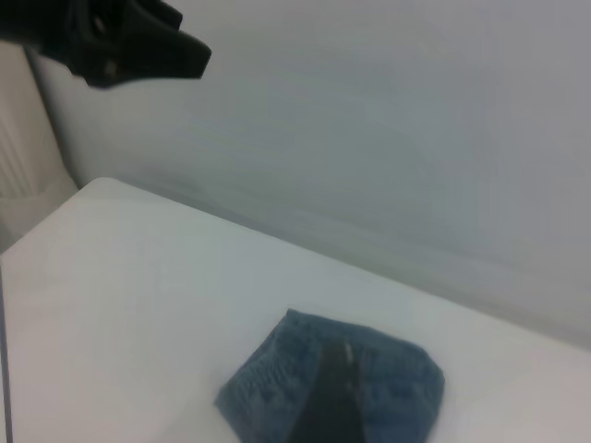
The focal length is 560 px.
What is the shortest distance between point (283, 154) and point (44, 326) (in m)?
0.461

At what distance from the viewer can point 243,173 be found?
98.7cm

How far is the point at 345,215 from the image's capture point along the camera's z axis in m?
0.943

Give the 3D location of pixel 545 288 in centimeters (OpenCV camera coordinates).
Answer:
(38.6, 9.4, 85.7)

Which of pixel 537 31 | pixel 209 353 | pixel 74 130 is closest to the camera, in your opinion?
pixel 537 31

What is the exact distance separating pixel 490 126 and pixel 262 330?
43.2 centimetres

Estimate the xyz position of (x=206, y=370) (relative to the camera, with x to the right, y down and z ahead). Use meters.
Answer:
(-0.120, 0.207, 0.807)

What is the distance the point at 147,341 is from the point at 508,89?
0.600 m

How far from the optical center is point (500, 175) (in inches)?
29.44

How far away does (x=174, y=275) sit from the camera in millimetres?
930

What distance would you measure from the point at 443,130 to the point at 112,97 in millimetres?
595

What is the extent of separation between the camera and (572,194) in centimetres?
72.0

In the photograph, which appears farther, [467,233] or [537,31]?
[467,233]

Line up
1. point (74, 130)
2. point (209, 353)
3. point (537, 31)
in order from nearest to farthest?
point (537, 31) → point (209, 353) → point (74, 130)

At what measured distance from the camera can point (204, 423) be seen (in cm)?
74.8

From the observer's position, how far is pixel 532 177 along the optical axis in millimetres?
728

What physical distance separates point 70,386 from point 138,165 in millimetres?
475

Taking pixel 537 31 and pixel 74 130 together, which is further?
pixel 74 130

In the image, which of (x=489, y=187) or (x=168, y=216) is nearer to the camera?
(x=489, y=187)

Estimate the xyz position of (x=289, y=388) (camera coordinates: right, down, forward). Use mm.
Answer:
(-1, 214, 744)

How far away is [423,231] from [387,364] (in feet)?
2.638

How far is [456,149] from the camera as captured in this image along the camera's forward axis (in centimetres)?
74.8

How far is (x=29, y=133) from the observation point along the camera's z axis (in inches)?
41.78
